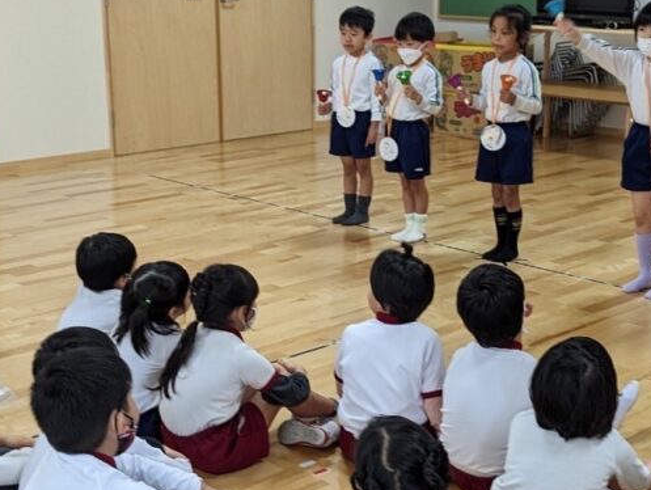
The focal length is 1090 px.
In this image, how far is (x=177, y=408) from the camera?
291cm

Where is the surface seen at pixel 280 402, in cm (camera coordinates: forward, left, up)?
(305, 12, -44)

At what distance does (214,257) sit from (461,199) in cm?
190

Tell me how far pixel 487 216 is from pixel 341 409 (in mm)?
3195

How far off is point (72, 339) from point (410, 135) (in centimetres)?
332

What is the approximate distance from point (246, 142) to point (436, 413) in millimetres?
5807

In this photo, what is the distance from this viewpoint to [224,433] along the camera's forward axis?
2957mm

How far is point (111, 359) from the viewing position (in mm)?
2056

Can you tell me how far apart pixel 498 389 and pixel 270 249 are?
278cm

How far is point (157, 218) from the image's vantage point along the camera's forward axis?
19.6 ft

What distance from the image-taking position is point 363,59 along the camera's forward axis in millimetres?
5750

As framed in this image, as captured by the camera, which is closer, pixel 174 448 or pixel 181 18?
pixel 174 448

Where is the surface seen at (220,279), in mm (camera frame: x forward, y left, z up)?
(2862, 272, -91)

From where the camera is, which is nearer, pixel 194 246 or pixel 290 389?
pixel 290 389

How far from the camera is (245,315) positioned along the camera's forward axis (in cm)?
292

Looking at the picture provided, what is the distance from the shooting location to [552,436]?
7.58 feet

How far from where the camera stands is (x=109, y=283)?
3169 mm

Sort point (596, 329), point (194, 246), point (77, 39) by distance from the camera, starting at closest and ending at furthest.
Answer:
1. point (596, 329)
2. point (194, 246)
3. point (77, 39)

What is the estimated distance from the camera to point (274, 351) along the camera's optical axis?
12.8 ft

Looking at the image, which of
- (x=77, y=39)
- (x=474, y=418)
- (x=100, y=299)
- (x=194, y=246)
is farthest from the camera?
(x=77, y=39)

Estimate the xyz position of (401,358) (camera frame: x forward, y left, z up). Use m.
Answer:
(2.84, -0.20, -0.30)

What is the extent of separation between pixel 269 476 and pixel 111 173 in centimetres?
463
